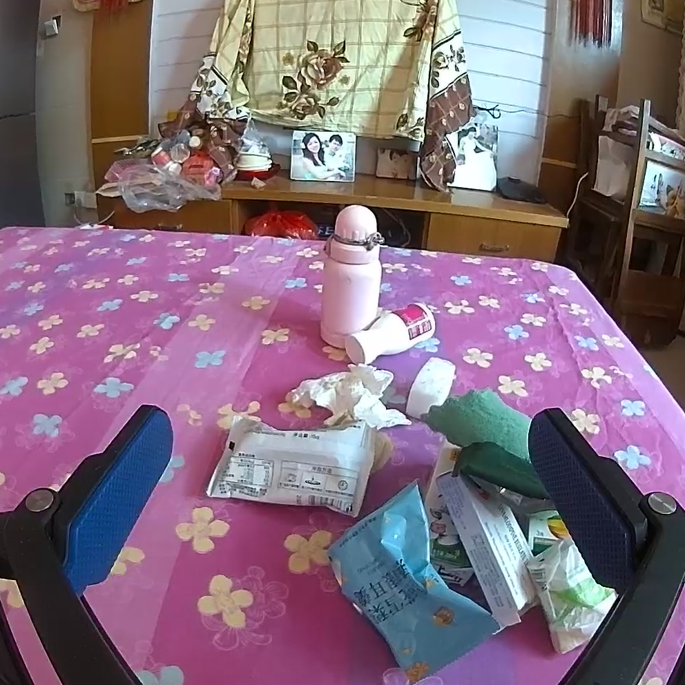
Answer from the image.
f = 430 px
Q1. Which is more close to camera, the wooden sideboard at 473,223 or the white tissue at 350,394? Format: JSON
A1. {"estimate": "white tissue"}

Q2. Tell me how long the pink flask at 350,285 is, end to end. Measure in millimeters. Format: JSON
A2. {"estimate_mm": 150}

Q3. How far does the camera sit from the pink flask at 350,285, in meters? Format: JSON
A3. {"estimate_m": 0.475}

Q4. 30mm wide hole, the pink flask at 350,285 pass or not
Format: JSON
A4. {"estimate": false}

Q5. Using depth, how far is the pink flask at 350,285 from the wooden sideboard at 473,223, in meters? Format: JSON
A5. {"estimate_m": 1.122}

